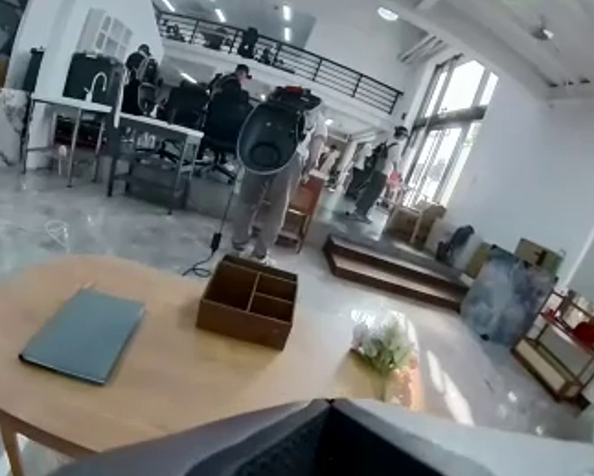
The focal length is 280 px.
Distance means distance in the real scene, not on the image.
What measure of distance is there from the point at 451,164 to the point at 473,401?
4.003 metres

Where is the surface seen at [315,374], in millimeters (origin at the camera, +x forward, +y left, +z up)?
(512, -34, -271)

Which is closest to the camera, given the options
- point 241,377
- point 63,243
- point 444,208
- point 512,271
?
point 241,377

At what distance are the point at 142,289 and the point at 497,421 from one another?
169.9 centimetres

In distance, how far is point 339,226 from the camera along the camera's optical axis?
9.922 ft

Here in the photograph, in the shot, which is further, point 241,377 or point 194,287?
point 194,287

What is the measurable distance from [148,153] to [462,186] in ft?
12.981

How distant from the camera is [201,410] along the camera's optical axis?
36.0cm

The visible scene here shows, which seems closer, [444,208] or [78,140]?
[78,140]

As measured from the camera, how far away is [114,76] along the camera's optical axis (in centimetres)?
252.1

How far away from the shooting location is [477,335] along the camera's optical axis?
2013mm

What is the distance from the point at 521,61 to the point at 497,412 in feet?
10.589

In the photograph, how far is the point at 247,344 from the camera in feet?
1.768

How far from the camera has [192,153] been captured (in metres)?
2.473

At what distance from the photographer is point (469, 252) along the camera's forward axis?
2925 mm

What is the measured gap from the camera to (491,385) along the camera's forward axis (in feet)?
4.457

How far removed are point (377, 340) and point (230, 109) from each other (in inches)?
121.28

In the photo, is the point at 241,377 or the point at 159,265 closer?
the point at 241,377

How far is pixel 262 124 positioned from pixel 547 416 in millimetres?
2497

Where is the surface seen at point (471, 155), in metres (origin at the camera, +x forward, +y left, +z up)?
(3.476, -2.473, 1.234)

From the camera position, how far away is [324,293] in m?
1.907

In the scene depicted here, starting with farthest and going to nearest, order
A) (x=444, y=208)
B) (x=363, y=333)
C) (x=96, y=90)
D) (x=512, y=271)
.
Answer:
(x=444, y=208), (x=96, y=90), (x=512, y=271), (x=363, y=333)

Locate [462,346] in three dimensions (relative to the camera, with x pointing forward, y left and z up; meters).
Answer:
(1.744, -1.219, -0.795)
